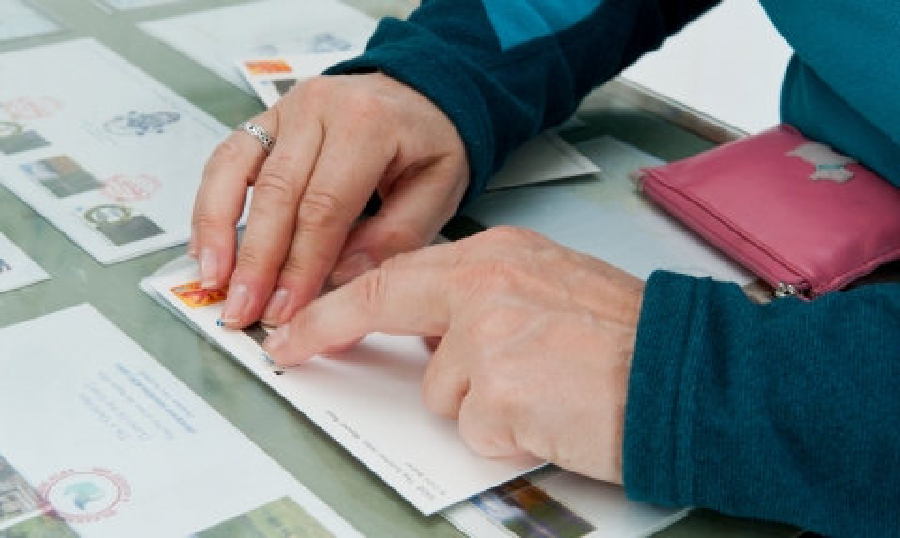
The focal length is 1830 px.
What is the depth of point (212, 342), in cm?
70.8
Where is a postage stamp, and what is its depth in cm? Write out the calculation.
Position in the image: (119, 224)
Edge pixels: (75, 212), (164, 233)
Apparent span = sqrt((164 - 75)^2 + (233 - 212)^2) = 91 px
Real span: about 3.9 cm
Depth = focal length * real span / apparent span = 1830 * 3.9 / 91 = 78.4 cm
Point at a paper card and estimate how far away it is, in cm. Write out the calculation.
Position in the image: (362, 402)
Edge pixels: (152, 278), (494, 484)
Apparent span = sqrt((494 - 152)^2 + (484 - 278)^2) = 399 px
Real span: about 14.7 cm
Depth = focal length * real span / apparent span = 1830 * 14.7 / 399 = 67.4 cm
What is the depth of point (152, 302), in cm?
73.2
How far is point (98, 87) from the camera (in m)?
0.914
